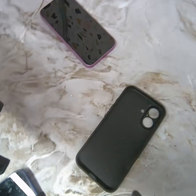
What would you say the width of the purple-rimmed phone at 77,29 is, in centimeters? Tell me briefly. Around 7.2 cm, I'd say.
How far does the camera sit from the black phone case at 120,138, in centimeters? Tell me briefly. About 23.0 cm from the camera.
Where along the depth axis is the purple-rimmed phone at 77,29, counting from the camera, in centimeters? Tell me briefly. About 26.6 cm.
